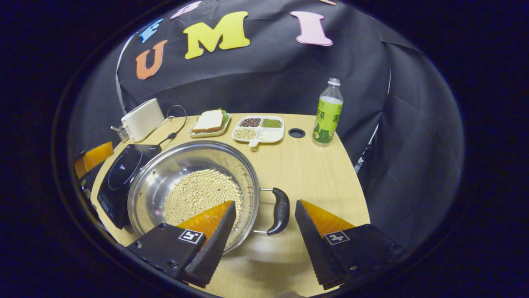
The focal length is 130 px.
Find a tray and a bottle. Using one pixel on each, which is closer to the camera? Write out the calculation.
Tray: at (269, 135), depth: about 40.8 cm
Bottle: at (331, 98), depth: about 26.9 cm
Comparison: 26.9 < 40.8
Closer: bottle
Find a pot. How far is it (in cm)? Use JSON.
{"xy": [199, 155], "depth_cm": 27.8}
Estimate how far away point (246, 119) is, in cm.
49.1
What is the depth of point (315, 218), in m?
0.099
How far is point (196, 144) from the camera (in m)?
0.268
